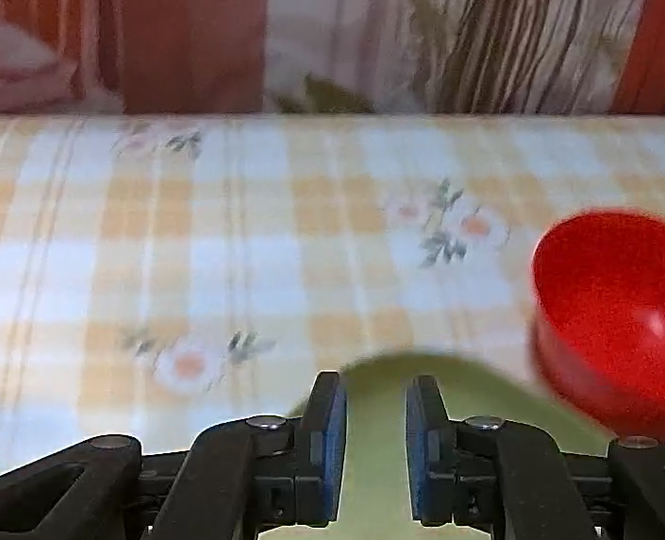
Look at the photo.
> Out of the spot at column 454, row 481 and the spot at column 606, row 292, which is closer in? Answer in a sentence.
It's the spot at column 454, row 481.
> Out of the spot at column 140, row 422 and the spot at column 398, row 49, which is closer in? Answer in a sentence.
It's the spot at column 140, row 422.
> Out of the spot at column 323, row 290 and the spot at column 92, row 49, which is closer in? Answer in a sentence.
It's the spot at column 323, row 290.
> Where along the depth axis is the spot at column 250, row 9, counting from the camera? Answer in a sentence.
It's roughly 0.496 meters from the lens.
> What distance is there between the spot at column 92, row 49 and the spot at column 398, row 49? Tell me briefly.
0.239 meters
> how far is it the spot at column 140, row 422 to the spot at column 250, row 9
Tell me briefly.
About 0.327 meters.
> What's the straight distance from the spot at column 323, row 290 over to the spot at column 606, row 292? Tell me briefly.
Straight line: 0.149 meters.
